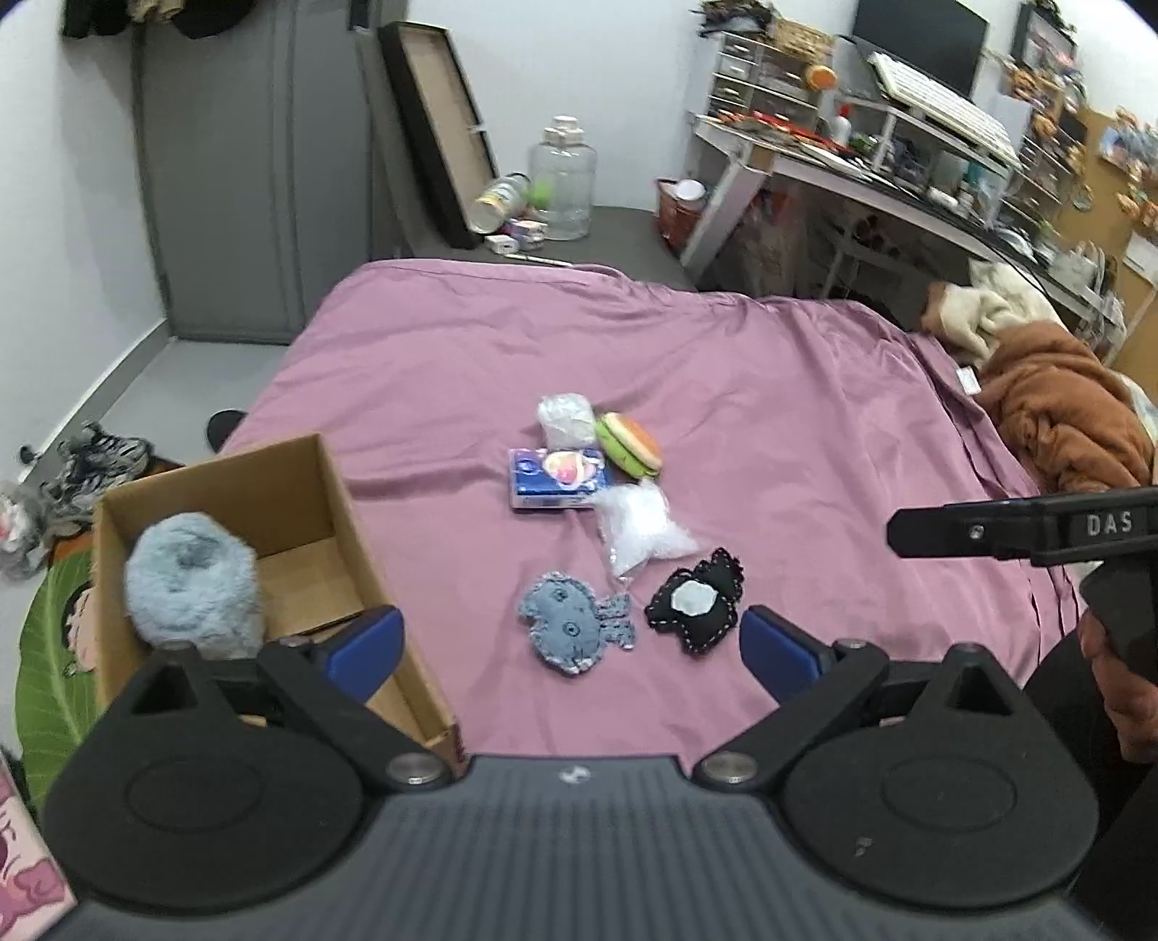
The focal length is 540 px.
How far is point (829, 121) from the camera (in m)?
0.828
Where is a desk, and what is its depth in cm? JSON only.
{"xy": [869, 182], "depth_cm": 61.0}
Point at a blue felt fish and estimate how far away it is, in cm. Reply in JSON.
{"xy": [569, 630], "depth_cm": 31.8}
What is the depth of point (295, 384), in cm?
46.3
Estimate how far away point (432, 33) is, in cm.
75.6
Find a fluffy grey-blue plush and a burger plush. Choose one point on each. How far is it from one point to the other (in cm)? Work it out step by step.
Fluffy grey-blue plush: pixel (190, 583), depth ≈ 23.5 cm
Burger plush: pixel (628, 446), depth ≈ 42.0 cm
Difference in the image plane ≈ 26.3 cm
Depth difference = 42.0 − 23.5 = 18.5 cm
Straight-line distance = √(difference in the image plane² + depth difference²) = √(26.3² + 18.5²) = 32.2 cm
